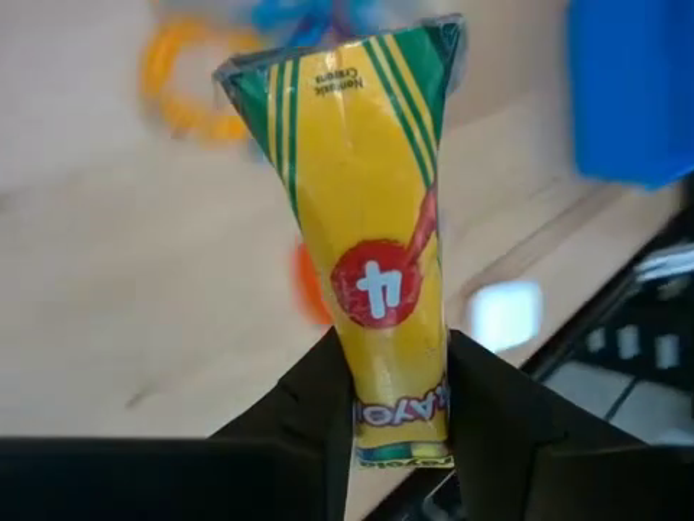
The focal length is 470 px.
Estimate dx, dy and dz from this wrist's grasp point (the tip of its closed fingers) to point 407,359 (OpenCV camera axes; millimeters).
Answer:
(0, -4, -31)

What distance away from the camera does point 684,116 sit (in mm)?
383

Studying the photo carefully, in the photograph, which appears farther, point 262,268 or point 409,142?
point 262,268

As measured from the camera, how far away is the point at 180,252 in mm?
203

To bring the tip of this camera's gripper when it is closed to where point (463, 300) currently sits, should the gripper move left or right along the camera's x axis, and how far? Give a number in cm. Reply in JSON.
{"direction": "right", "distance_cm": 7.0}

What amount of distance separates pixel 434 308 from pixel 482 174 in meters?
0.268

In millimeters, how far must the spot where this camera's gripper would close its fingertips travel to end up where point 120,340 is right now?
133

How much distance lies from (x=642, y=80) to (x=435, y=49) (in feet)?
1.136

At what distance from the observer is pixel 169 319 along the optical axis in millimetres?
203

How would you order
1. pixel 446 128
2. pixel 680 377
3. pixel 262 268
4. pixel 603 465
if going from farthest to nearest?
pixel 680 377 > pixel 446 128 > pixel 262 268 > pixel 603 465

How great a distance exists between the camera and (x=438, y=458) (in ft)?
0.286

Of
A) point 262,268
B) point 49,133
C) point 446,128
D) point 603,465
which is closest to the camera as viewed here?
point 603,465

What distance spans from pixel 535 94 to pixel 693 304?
1.204ft

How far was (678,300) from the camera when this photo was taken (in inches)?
21.75

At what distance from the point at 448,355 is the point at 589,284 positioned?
39.9cm

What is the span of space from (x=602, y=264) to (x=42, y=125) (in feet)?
1.487

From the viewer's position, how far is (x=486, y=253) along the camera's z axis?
33.5cm

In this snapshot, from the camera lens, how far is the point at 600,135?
1.198 feet

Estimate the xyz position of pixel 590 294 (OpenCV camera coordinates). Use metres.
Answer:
(0.229, 0.032, 0.437)

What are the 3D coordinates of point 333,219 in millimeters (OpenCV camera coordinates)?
(-2, -6, 68)

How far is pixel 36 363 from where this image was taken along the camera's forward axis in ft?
0.571

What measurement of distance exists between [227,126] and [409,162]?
166 mm

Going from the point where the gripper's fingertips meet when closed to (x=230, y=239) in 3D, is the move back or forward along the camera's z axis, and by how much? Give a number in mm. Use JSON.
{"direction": "forward", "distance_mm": 108}

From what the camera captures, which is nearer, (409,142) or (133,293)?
(409,142)

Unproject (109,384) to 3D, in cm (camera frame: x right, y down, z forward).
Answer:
(-9.8, 5.1, 19.0)

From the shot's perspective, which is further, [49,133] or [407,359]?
[49,133]

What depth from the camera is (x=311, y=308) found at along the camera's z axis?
0.816 ft
